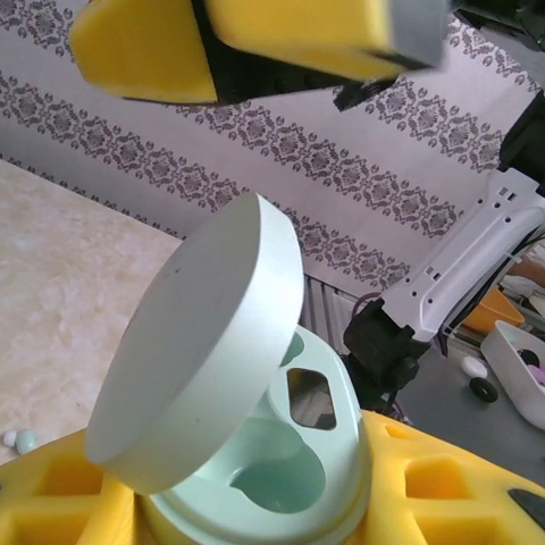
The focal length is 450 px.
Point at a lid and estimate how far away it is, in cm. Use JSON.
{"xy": [158, 422], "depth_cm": 5.4}
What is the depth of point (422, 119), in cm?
70.2
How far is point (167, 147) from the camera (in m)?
0.751
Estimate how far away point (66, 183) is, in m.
0.794
